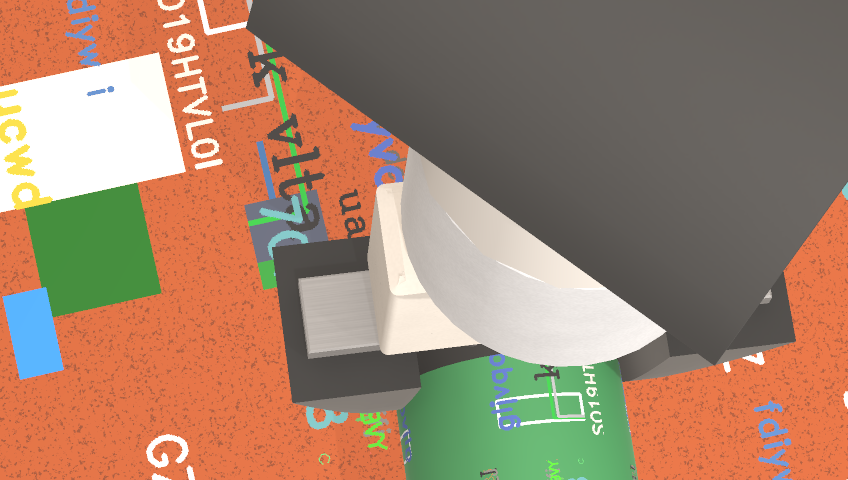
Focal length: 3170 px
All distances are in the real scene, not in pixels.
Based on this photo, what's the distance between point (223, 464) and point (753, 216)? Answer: Measured in 3D, the distance from point (223, 464) to point (753, 216) is 51.5 cm.
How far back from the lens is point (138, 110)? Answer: The distance from the camera to point (138, 110) is 104.6 cm.
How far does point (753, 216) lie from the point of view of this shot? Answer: The camera's distance to point (753, 216) comes out to 52.7 cm.
